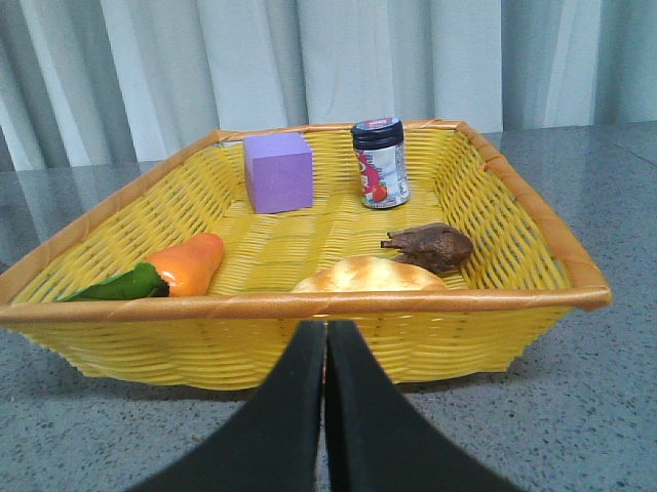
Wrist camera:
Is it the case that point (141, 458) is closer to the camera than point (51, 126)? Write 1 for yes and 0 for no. 1
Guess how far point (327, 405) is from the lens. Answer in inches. 3.9 inches.
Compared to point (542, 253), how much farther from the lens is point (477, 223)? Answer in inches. 3.8 inches.
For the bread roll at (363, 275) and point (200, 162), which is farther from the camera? Point (200, 162).
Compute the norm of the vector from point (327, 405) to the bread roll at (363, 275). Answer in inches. 6.2 inches.
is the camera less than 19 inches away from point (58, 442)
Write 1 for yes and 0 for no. 1
